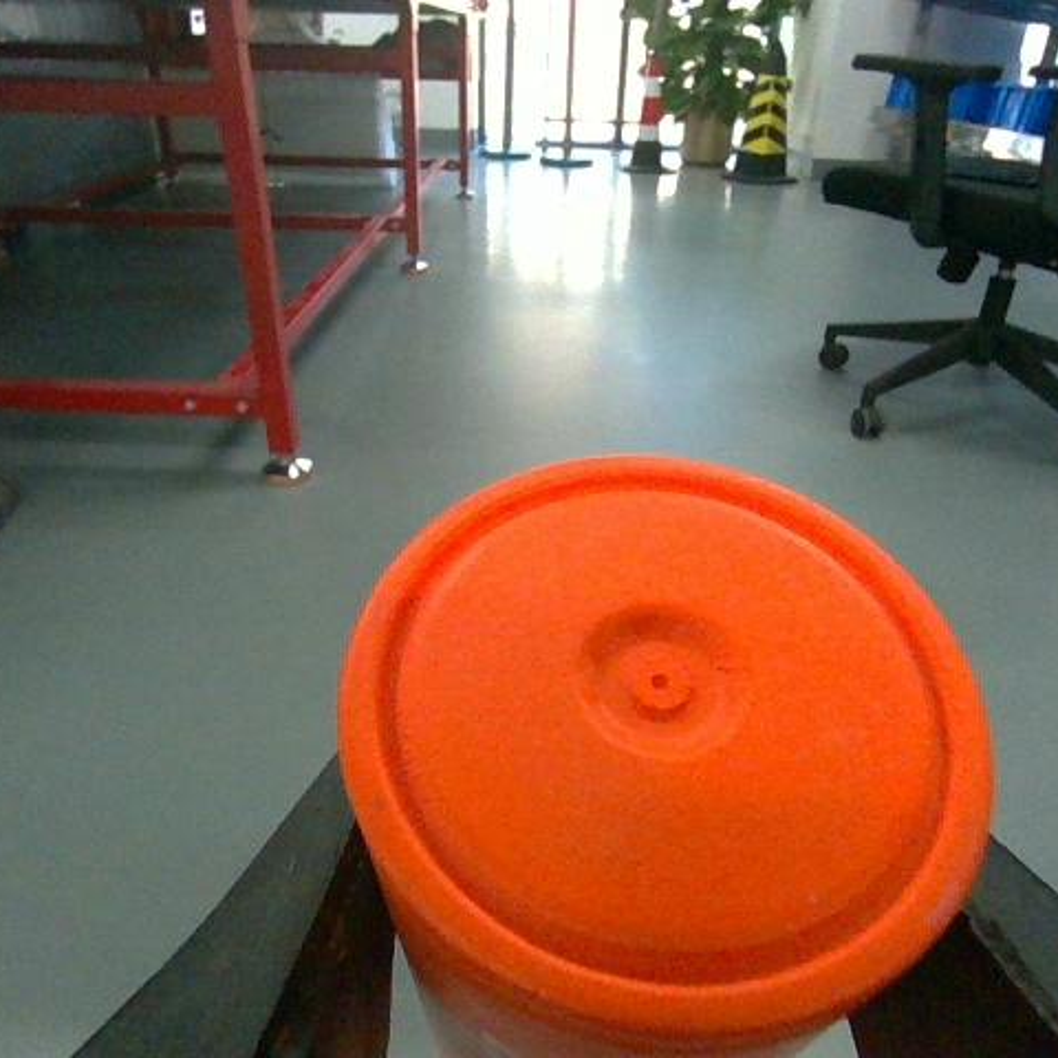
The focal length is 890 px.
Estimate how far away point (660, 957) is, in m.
0.060
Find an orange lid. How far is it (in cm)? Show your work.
Pixel: (662, 739)
Edges: (340, 757), (990, 757)
Size in the image = 990 − 340 = 650 px
Real size ≈ 4.7 cm
Depth = focal length × real size ÷ size in the image = 890 × 4.7 ÷ 650 = 6.4 cm
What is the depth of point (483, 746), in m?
0.064
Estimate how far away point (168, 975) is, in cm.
6.3
